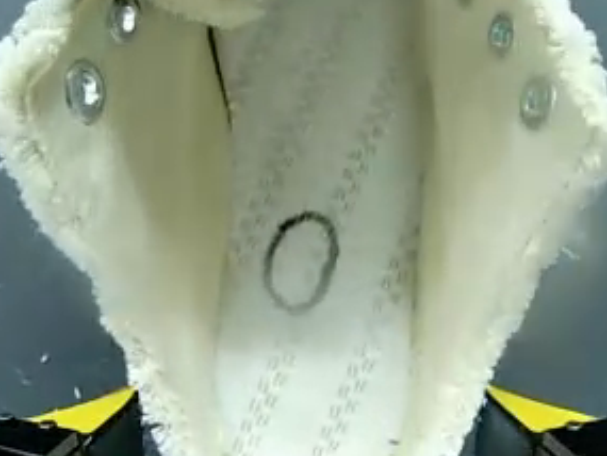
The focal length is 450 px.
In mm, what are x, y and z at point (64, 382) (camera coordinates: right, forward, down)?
(-88, 142, 56)

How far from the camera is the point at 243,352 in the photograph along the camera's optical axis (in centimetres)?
13.6

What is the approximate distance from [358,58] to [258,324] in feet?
0.327

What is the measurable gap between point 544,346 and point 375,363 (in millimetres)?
71

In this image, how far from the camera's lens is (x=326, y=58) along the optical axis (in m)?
0.156

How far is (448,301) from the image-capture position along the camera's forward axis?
4.06 inches

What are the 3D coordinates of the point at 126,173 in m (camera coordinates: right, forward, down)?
(-0.033, 0.080, -0.010)

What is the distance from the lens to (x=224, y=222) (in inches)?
5.46

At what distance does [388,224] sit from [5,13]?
19.5 cm

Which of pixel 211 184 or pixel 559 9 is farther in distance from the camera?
pixel 211 184

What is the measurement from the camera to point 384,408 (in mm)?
133

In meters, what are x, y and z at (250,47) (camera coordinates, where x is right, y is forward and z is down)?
(-0.020, 0.154, -0.065)

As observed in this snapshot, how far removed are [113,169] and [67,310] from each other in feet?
0.313

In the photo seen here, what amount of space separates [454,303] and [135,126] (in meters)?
0.078

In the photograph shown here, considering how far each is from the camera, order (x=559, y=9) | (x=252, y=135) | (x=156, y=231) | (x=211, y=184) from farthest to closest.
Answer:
(x=252, y=135) > (x=211, y=184) > (x=156, y=231) > (x=559, y=9)

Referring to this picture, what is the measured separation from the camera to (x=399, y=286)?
0.140 m

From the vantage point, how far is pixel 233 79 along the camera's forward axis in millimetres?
150

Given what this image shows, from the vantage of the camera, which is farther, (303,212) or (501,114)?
(303,212)

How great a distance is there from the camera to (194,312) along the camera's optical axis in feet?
0.372

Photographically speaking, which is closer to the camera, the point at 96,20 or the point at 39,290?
the point at 96,20

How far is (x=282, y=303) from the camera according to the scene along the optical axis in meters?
0.138

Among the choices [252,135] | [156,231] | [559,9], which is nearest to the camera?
[559,9]

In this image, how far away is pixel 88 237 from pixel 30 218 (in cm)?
10.6
